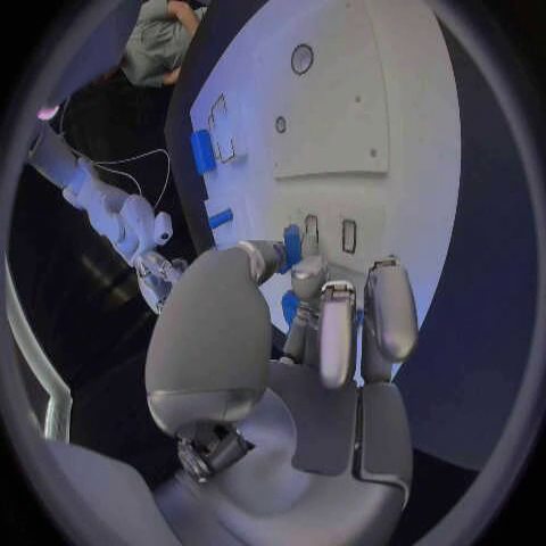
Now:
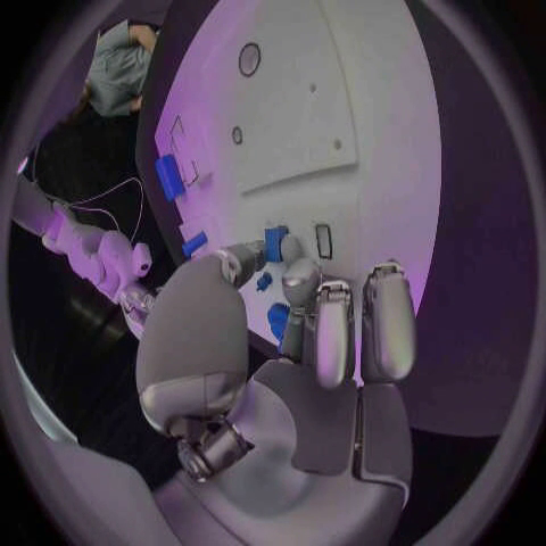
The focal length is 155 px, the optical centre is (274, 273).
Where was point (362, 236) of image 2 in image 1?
[383, 238]
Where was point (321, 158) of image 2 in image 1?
[356, 162]
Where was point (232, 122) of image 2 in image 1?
[277, 111]
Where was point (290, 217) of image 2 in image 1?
[320, 209]
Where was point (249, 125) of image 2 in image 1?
[294, 118]
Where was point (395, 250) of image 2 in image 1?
[408, 256]
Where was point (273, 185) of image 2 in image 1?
[308, 177]
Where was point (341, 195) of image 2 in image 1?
[370, 198]
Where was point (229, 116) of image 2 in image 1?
[274, 105]
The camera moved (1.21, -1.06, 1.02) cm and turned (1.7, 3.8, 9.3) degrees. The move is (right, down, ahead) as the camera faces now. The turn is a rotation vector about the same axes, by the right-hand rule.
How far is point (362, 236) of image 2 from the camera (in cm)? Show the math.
Match in image 1: (383, 238)
Lens distortion: too large to triangulate
Estimated depth ≈ 9.5 cm
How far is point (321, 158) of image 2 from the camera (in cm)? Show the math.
Match in image 1: (356, 162)
Lens distortion: too large to triangulate
Estimated depth ≈ 8.4 cm
